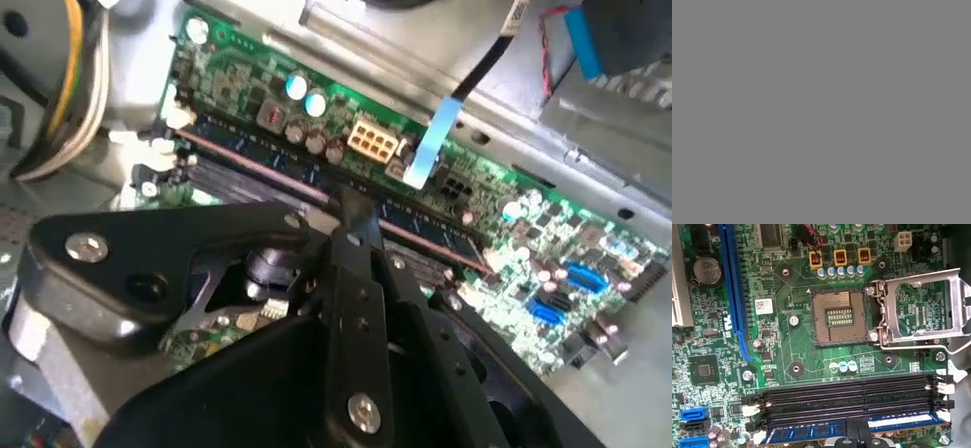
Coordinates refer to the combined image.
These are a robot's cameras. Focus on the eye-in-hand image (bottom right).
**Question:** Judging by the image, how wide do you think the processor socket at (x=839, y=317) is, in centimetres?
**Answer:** 4.0 centimetres

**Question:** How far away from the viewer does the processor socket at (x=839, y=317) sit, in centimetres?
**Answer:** 18.5 centimetres

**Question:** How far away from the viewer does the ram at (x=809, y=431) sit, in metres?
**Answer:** 0.176 metres

